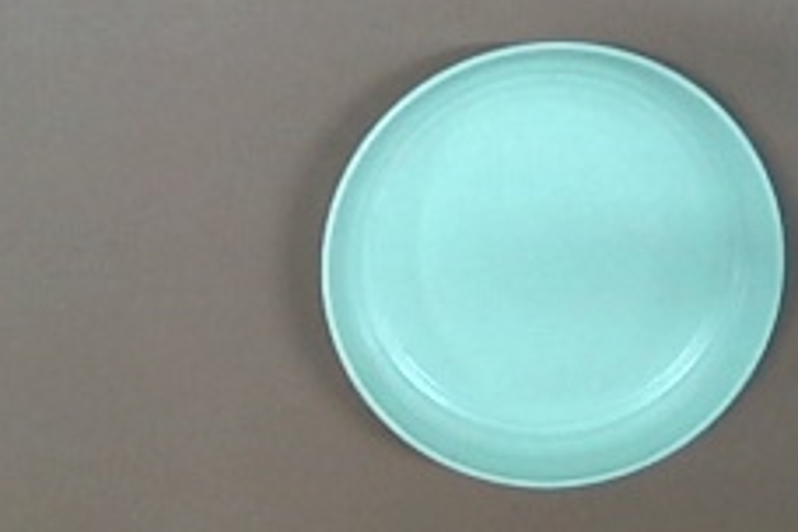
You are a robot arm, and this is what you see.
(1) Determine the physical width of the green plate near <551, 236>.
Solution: Something like 199 mm.
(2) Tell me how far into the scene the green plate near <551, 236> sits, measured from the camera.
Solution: Roughly 602 mm from the viewpoint.
